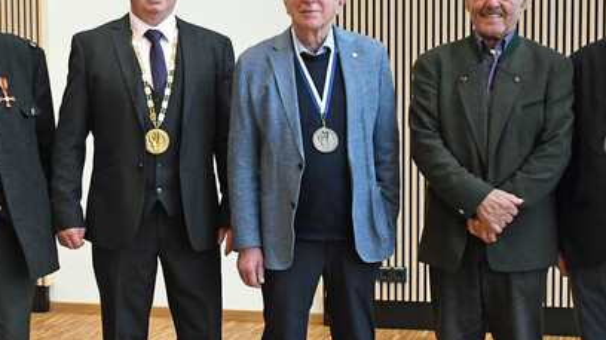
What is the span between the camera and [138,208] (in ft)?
11.4

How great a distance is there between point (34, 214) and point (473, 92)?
1469 mm

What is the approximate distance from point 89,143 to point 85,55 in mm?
3610

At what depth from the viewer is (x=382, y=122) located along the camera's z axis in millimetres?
3472

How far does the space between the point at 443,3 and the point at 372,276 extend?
139 inches

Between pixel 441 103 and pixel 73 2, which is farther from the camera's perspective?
pixel 73 2

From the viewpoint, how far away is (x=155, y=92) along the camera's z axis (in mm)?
3561

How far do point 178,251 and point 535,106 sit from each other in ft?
4.12

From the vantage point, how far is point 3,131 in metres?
3.45

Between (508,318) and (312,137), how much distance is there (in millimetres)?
843

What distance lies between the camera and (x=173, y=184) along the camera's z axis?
350cm

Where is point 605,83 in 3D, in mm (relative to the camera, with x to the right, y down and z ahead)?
(939, -267, 3305)

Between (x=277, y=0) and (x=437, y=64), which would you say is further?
(x=277, y=0)

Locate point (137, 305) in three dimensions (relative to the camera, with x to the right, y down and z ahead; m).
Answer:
(-0.56, 0.46, 3.58)

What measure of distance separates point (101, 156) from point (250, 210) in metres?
0.55

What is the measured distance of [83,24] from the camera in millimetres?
7213

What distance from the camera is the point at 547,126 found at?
10.8 ft

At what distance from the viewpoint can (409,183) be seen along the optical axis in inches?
263

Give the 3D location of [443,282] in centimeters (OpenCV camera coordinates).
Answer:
(45, 37, 343)

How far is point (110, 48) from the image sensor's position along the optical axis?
3580mm

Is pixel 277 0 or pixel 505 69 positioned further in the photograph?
pixel 277 0
